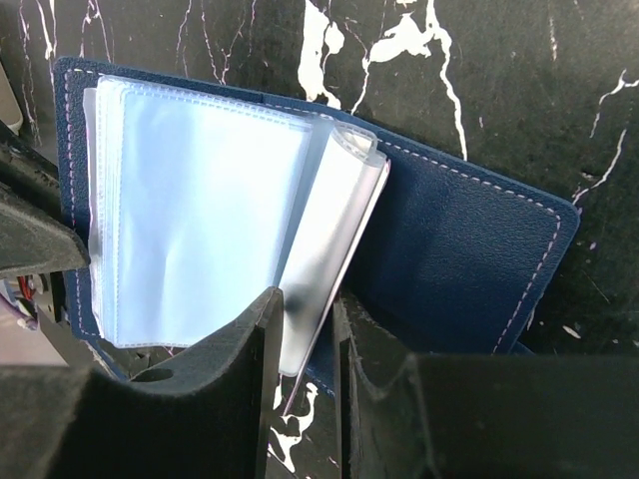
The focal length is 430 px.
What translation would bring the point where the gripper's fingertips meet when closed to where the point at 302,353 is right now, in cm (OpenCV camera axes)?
(-0.1, 2.1, 0.3)

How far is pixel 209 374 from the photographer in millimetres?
73

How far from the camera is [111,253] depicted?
0.469 feet

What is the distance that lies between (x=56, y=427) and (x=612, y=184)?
0.362 feet

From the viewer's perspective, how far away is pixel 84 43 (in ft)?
0.766

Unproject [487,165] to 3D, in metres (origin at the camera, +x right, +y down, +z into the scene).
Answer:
(0.044, -0.020, 0.113)

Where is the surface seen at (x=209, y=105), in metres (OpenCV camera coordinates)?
(-0.033, -0.040, 0.129)

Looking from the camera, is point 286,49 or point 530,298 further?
point 286,49

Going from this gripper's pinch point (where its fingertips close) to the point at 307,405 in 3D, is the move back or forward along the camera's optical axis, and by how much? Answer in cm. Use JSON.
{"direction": "forward", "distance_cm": 3.5}

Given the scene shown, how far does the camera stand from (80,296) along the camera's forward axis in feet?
0.513

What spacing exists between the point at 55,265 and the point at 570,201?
15.3 cm

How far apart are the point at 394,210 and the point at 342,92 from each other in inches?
1.60

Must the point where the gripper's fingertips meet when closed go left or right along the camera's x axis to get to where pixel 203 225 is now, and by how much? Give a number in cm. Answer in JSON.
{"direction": "left", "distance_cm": 3.4}

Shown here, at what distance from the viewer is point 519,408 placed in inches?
1.22

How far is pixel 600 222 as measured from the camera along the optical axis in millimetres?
99

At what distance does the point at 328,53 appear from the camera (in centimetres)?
13.6

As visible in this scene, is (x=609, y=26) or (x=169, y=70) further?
(x=169, y=70)

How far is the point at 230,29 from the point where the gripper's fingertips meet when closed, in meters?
0.102

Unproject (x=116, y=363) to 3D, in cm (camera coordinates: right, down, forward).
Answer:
(-14.7, 9.0, 31.4)

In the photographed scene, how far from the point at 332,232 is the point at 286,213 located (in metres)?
0.023

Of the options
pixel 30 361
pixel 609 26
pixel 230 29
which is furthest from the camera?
pixel 30 361

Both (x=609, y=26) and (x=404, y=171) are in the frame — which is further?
(x=404, y=171)

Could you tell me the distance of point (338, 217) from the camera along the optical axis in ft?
0.408

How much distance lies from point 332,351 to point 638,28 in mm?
125

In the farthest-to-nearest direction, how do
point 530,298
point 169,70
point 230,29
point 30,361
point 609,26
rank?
point 30,361 > point 169,70 > point 230,29 > point 530,298 > point 609,26

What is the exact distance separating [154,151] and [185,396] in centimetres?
9.6

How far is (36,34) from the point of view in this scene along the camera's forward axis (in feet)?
0.882
